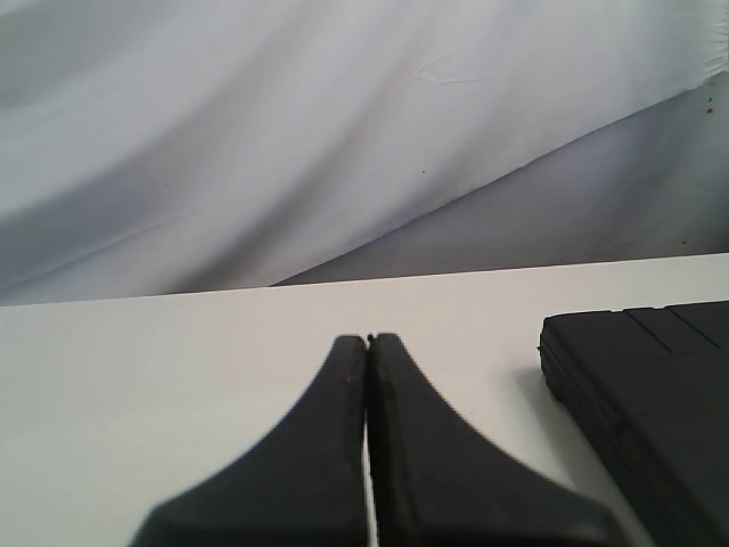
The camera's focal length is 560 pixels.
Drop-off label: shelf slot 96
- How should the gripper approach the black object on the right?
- Move right toward it slowly and line up with an edge before closing the jaws, so it isn't knocked.
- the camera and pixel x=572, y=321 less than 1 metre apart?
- yep
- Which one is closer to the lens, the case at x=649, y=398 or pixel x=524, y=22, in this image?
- the case at x=649, y=398
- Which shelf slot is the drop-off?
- The drop-off is shelf slot 96.
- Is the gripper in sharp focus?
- No, the dark gripper in the foreground looks blurry.
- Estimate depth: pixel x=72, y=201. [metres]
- about 0.875 metres
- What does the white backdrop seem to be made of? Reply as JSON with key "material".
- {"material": "fabric"}
